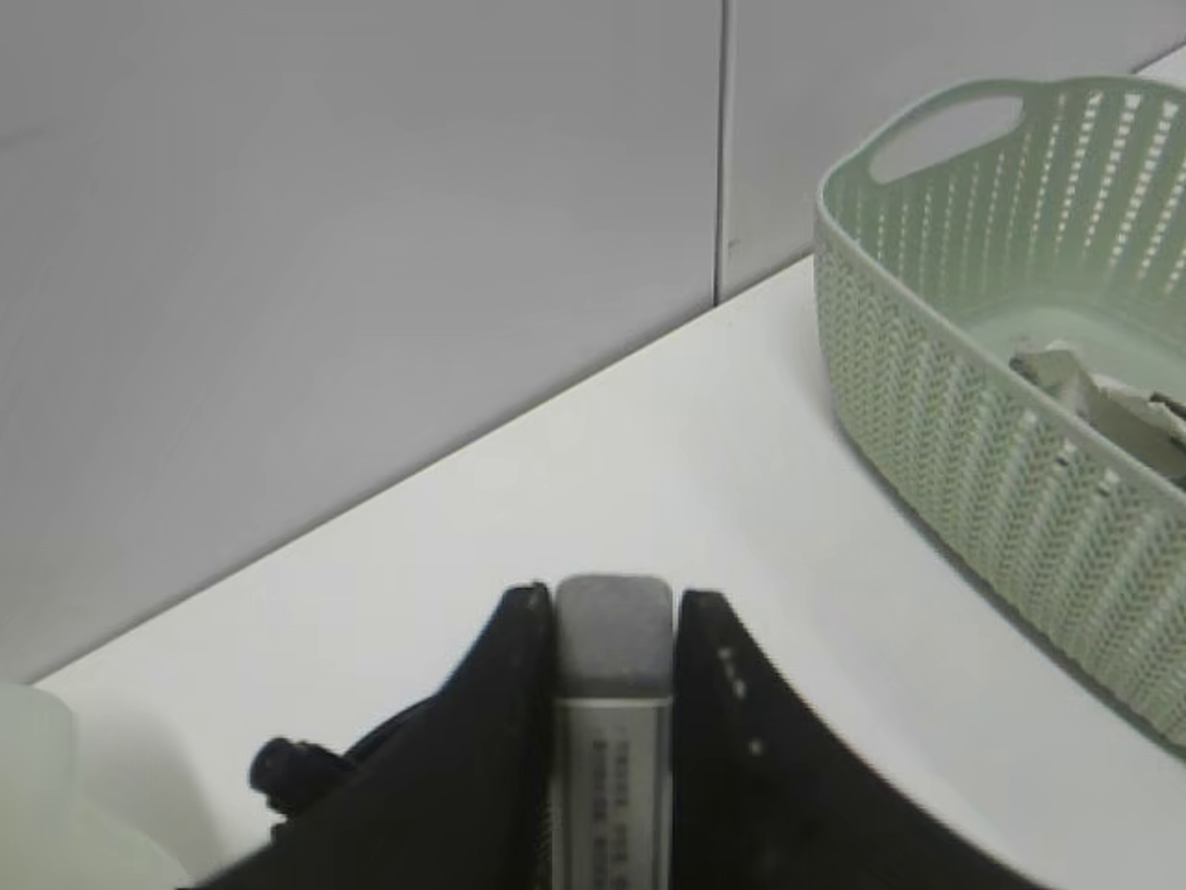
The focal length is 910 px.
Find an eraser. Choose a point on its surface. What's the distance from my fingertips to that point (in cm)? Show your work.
Where the fingertips would meet: pixel (613, 680), depth ≈ 12.0 cm
Eraser: pixel (612, 714), depth ≈ 10.5 cm
Forward = object depth − fingertip depth = 10.5 − 12.0 = -1.5 cm
Right of the fingertips ≈ -0.1 cm
Down from the fingertips ≈ -0.1 cm
Distance = √(forward² + right² + down²) = √((-1.5)² + (-0.1)² + (-0.1)²) = 1.5 cm
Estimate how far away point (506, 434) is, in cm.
34.4
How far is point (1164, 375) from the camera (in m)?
0.34
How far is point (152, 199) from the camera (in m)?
0.23
